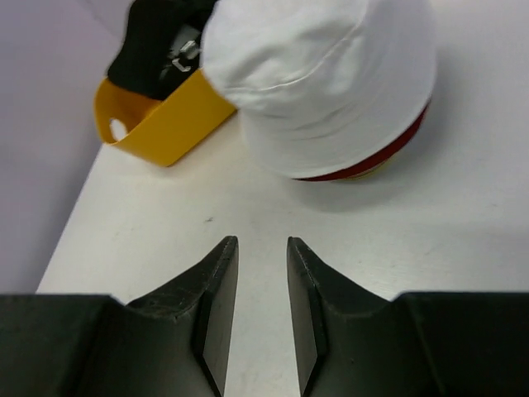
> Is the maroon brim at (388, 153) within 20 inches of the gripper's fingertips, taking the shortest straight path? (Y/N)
Y
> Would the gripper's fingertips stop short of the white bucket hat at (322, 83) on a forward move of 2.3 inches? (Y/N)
Y
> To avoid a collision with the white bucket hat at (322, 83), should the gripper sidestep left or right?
left
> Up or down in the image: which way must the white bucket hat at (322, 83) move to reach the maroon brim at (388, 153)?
down
